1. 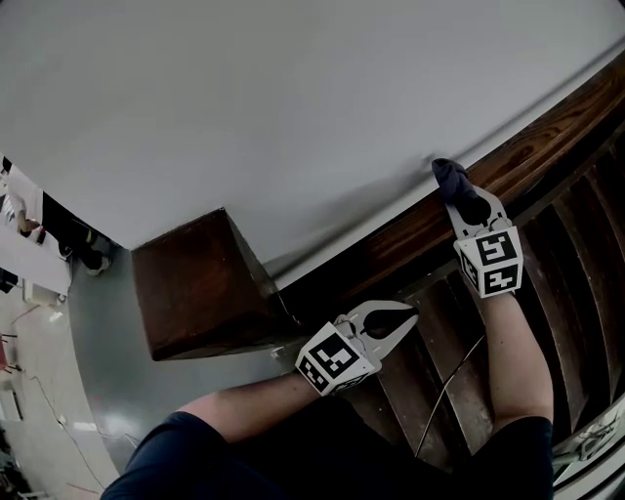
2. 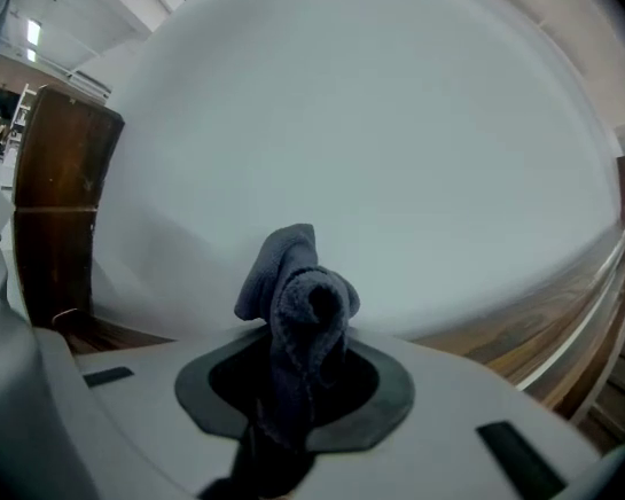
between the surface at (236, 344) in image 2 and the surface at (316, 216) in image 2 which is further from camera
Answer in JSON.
{"answer": "surface at (316, 216) in image 2"}
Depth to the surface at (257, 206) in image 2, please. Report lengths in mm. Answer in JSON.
{"answer_mm": 147}
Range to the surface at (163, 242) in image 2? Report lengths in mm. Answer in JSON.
{"answer_mm": 156}
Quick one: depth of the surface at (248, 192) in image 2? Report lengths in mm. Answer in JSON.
{"answer_mm": 146}
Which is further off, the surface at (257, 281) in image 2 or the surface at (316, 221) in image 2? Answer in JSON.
{"answer": "surface at (316, 221) in image 2"}
